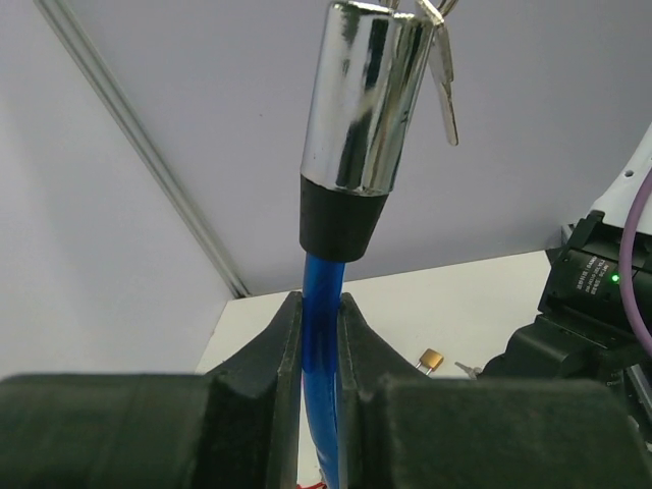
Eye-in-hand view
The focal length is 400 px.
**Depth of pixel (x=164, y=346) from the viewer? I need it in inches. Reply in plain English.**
Measured from the camera, pixel (x=164, y=346) is 29.4 inches away.

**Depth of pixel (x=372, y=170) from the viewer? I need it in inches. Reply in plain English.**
Measured from the camera, pixel (x=372, y=170) is 3.5 inches away.

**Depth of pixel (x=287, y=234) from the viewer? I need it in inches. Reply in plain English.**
Measured from the camera, pixel (x=287, y=234) is 34.3 inches away.

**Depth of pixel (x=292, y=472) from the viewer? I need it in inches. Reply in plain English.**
Measured from the camera, pixel (x=292, y=472) is 3.6 inches away.

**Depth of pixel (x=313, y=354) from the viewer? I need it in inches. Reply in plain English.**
Measured from the camera, pixel (x=313, y=354) is 4.8 inches away.

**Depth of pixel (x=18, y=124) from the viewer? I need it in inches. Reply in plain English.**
Measured from the camera, pixel (x=18, y=124) is 21.9 inches away.

